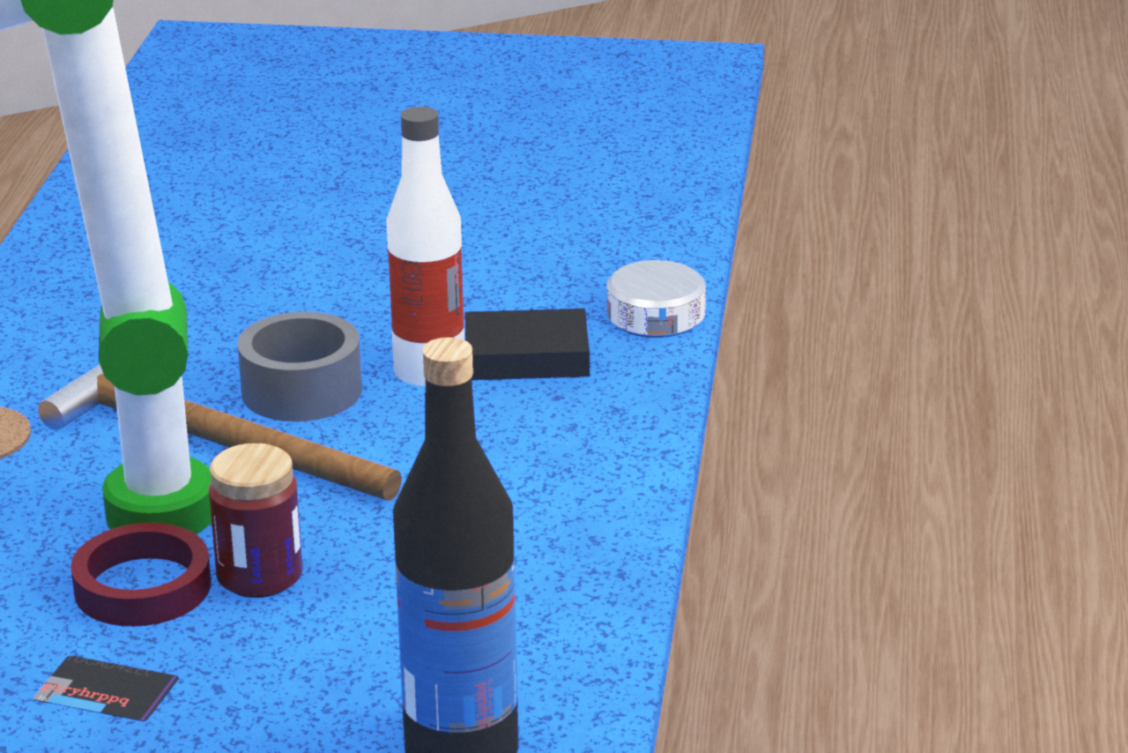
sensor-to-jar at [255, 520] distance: 1.85 m.
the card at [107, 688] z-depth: 1.80 m.
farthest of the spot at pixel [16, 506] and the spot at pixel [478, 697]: The spot at pixel [16, 506].
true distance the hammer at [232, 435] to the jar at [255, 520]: 0.22 m.
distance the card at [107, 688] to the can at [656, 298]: 0.64 m.
